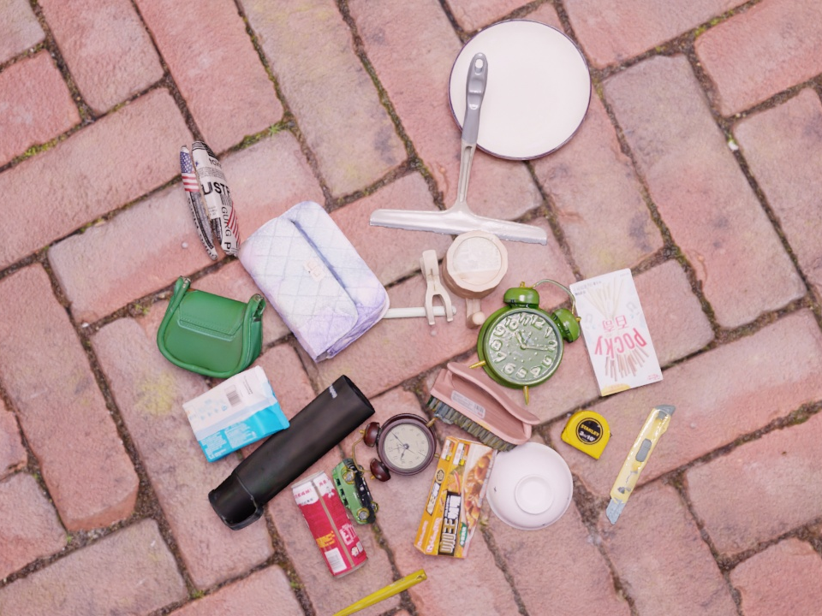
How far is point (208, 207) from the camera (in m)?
1.03
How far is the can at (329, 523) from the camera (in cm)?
104.7
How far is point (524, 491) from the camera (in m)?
1.00
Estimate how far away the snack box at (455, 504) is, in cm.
103.4
